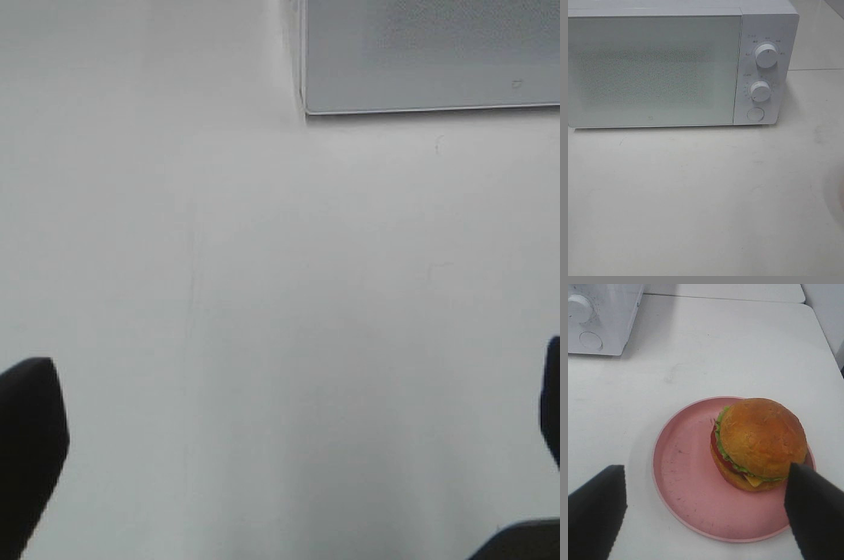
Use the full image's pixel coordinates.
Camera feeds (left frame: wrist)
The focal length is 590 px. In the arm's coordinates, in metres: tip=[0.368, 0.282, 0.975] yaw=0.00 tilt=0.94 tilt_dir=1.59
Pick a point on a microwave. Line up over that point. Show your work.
Microwave: at (491, 42)
Spot straight below the gripper: (302, 546)
Gap right in the image: about 0.140 m
Gap up in the image: about 0.337 m
Image right, in the arm's axes = (cos(yaw), sin(yaw)) = (cos(0.00), sin(0.00)) = (1.000, 0.000)
Image up, in the arm's axes = (-sin(yaw), cos(yaw)) = (0.000, 1.000)
Move = gap right * image right + gap up * image up = 0.140 * (1.000, 0.000) + 0.337 * (0.000, 1.000) = (0.140, 0.337) m
New position = tip + move = (0.368, 0.282) + (0.140, 0.337) = (0.508, 0.619) m
Distance to move = sqrt(0.140^2 + 0.337^2) = 0.365 m
Lined up before the move (within 0.02 m)? 0.365 >= 0.02, so no
